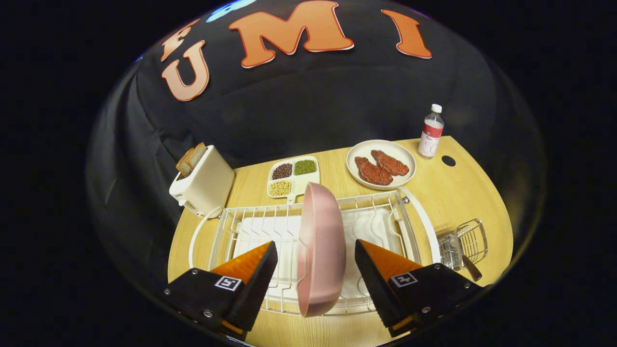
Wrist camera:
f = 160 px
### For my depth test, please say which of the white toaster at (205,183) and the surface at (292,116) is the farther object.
the surface at (292,116)

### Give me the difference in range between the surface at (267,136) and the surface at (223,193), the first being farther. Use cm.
about 15.9 cm

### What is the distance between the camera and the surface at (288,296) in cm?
about 20.9 cm

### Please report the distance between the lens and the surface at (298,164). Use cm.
about 49.4 cm

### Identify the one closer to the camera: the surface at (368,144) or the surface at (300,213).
the surface at (300,213)

